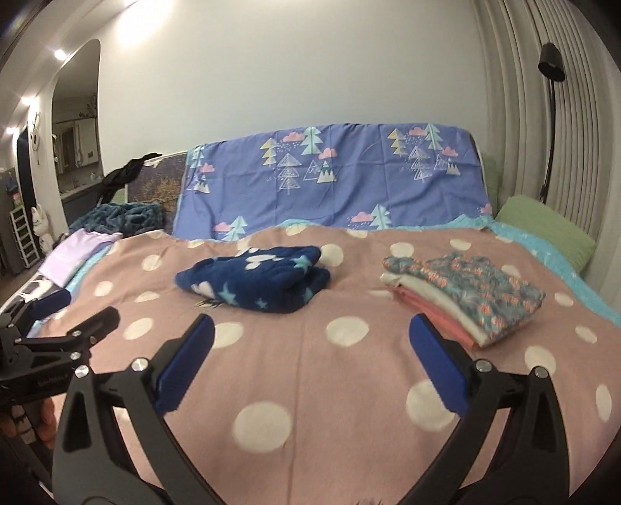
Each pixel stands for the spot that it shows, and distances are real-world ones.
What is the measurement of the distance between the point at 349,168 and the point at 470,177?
586 mm

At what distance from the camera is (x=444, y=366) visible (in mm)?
74

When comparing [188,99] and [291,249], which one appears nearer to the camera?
[291,249]

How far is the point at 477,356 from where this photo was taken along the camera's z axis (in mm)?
255

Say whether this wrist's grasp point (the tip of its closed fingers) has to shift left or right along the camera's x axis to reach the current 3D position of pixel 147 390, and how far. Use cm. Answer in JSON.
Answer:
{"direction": "left", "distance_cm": 5.5}

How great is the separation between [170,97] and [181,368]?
1.579 metres

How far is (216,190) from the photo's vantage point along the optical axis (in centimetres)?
104.0

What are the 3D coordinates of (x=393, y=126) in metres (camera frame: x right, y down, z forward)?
(0.387, -0.568, 0.974)

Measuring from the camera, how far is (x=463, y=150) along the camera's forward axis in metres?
0.921

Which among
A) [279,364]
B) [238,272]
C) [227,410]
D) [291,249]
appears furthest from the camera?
[291,249]

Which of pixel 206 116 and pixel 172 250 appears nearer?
pixel 172 250

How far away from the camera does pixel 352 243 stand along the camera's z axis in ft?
2.174

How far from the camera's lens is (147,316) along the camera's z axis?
16.20 inches

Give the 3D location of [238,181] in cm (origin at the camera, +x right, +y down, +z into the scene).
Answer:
(-33.2, -30.3, 103.2)

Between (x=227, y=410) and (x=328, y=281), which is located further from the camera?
(x=328, y=281)

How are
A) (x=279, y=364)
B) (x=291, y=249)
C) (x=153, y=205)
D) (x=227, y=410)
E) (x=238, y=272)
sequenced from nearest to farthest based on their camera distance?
(x=227, y=410)
(x=279, y=364)
(x=238, y=272)
(x=291, y=249)
(x=153, y=205)

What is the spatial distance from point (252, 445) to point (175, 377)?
215mm

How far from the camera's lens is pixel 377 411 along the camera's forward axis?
219 millimetres

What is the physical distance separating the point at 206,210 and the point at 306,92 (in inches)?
30.00

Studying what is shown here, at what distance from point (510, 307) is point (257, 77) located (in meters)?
1.366

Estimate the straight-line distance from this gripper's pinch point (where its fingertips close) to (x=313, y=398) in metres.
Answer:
0.193

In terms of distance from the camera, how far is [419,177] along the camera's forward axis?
3.110ft

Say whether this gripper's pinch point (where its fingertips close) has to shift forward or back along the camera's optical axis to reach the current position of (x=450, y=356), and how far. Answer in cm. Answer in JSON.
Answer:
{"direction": "back", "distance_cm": 5.6}

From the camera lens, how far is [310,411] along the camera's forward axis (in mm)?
235

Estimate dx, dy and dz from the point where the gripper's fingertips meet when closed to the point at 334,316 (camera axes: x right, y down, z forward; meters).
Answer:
(0.039, 0.082, 0.269)

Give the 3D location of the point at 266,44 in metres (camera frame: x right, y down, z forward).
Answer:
(-0.245, -1.096, 0.928)

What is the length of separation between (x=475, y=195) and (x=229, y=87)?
1.349 metres
